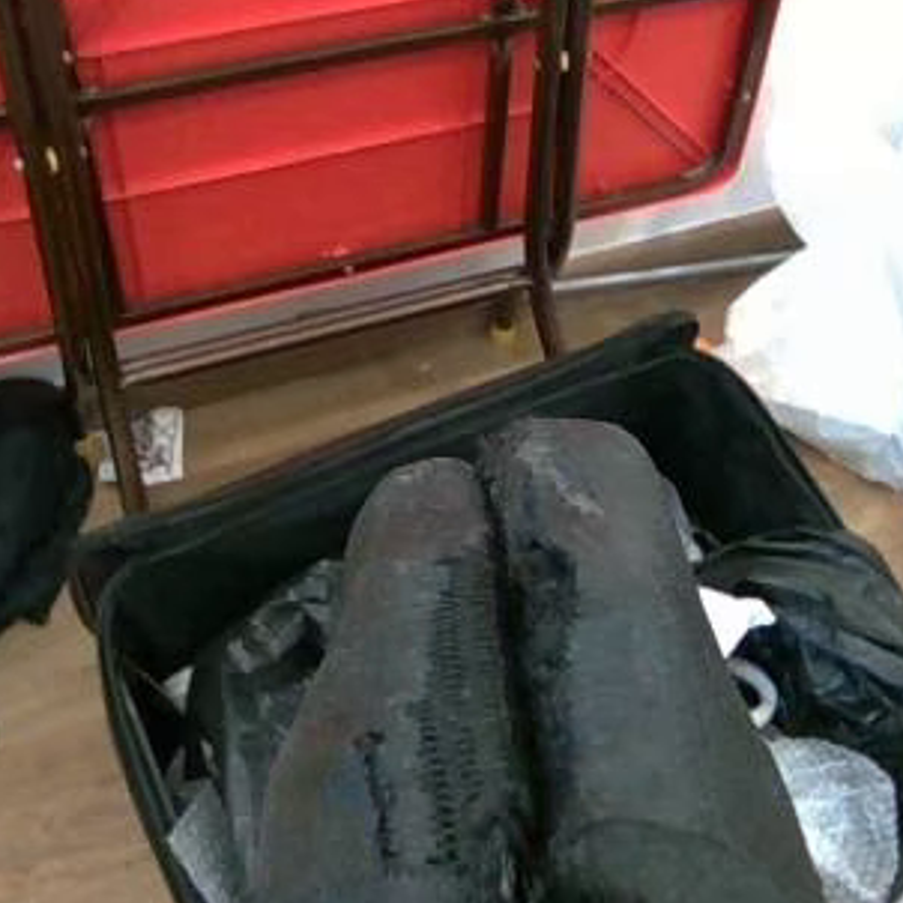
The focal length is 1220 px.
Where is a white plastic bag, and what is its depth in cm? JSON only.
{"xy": [868, 336], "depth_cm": 106.2}
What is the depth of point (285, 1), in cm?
83.1
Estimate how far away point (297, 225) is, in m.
0.97
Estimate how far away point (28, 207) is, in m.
0.86
